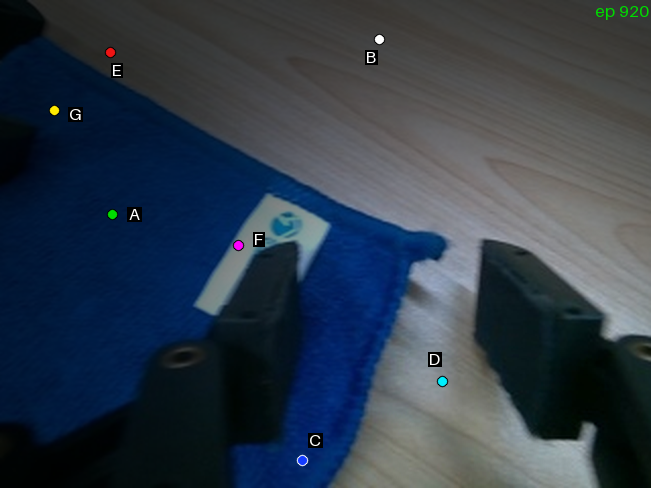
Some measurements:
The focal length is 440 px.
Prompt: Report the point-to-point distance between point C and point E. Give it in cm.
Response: The vector from point C to point E has a length of 15.3 centimeters.

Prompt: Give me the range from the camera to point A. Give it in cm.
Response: Point A is at a depth of 12.4 centimeters.

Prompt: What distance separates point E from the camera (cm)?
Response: Point E appears at a camera distance of 16.2 centimeters.

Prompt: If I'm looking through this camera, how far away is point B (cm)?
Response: The distance between the lens and point B is 15.4 centimeters.

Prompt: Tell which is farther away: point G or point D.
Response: When point G and point D are compared by camera distance, the farther is point G.

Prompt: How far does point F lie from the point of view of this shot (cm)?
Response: The range from the camera to point F is 11.4 centimeters.

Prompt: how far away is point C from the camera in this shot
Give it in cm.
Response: Seen from the camera, point C lies at a depth of 8.2 centimeters.

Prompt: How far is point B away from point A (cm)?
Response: The direct distance between point B and point A works out to 10.5 centimeters.

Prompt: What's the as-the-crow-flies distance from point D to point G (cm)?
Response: The real-world distance between point D and point G is approximately 12.4 centimeters.

